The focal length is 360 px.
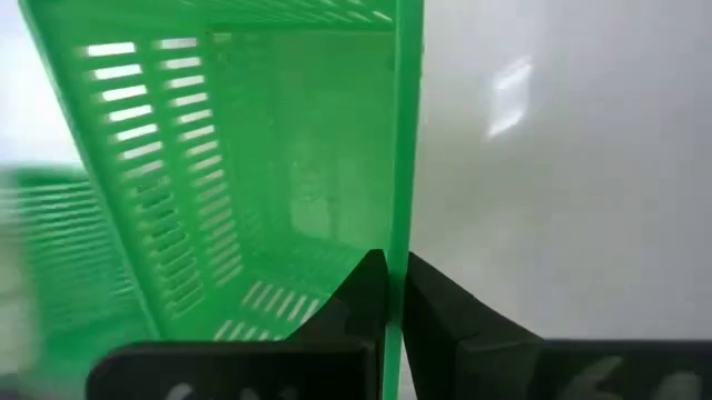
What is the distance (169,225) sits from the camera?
0.184m

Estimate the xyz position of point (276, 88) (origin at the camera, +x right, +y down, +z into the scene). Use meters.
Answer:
(-0.047, -0.065, 0.202)

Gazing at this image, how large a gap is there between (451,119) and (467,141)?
0.056ft

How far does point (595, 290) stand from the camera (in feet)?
0.723

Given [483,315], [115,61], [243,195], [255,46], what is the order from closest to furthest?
[483,315] < [115,61] < [255,46] < [243,195]

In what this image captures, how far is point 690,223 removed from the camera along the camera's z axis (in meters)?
0.203

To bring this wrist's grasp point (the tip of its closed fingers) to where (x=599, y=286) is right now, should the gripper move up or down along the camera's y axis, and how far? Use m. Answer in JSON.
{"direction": "down", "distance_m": 0.032}

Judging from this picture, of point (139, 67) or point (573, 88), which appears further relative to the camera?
point (573, 88)

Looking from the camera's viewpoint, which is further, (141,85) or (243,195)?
(243,195)

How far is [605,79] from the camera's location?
0.200m

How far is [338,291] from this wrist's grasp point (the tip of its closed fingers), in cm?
3.5

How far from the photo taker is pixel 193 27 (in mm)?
183

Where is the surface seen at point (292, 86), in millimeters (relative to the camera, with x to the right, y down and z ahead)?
(-37, -65, 201)

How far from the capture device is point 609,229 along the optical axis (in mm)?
213

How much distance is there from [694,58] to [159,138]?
10.98 inches

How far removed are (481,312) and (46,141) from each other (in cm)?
37.3

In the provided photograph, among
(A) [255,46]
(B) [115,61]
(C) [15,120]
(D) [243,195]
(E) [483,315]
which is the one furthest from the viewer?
(C) [15,120]

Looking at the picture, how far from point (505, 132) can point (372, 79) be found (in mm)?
89

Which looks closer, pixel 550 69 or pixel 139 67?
pixel 139 67

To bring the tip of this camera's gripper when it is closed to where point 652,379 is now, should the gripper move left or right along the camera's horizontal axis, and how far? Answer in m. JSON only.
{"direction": "right", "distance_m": 0.019}

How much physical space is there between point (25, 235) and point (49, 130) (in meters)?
0.096

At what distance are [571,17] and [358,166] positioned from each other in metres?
0.145

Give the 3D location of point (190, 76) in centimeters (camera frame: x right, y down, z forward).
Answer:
(-8.7, -6.6, 18.5)

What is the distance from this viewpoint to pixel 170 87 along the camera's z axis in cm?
17.7

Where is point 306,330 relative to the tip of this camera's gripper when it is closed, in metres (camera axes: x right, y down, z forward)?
(-0.019, 0.002, -0.049)

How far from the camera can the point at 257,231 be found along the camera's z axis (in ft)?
0.776

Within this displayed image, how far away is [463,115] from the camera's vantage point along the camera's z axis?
221 mm
